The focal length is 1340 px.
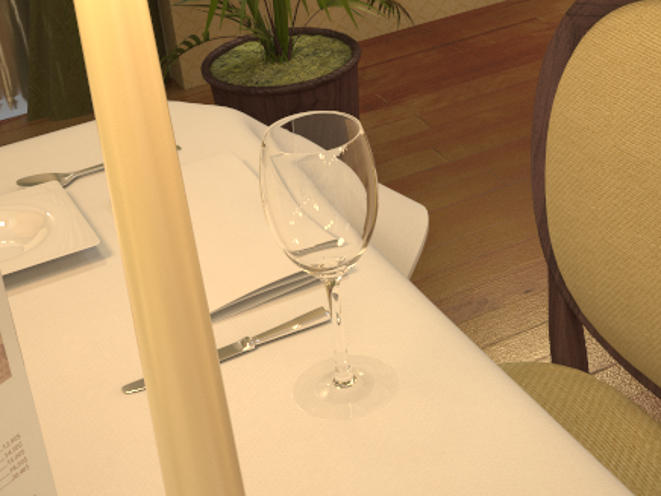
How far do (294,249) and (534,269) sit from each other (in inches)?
66.3

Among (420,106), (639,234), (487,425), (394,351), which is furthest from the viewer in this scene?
(420,106)

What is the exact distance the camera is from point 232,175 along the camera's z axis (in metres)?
1.40

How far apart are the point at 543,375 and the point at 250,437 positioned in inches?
22.5

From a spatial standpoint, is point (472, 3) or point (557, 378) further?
point (472, 3)

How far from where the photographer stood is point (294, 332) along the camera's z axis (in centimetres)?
117

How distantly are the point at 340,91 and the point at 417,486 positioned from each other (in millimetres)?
1952

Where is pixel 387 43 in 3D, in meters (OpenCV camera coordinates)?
(0.16, -0.57, 3.72)

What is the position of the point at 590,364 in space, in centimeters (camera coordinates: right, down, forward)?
(45, 20, 234)

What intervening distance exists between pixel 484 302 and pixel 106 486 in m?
1.58

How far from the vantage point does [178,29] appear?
11.5 feet

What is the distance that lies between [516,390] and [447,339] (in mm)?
89

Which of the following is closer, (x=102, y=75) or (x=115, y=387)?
(x=102, y=75)

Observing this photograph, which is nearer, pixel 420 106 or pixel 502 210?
pixel 502 210

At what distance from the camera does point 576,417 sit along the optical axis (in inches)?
57.0

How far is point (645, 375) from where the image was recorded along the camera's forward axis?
58.0 inches

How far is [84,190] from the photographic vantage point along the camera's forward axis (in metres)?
1.45

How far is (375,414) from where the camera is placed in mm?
1063

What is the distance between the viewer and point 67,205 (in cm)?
138

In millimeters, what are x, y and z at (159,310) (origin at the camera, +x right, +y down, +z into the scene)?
(-44, 16, 357)

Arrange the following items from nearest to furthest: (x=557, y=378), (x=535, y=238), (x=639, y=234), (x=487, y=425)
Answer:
1. (x=487, y=425)
2. (x=639, y=234)
3. (x=557, y=378)
4. (x=535, y=238)

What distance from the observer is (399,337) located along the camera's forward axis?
1149mm

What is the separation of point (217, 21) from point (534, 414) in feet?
8.68
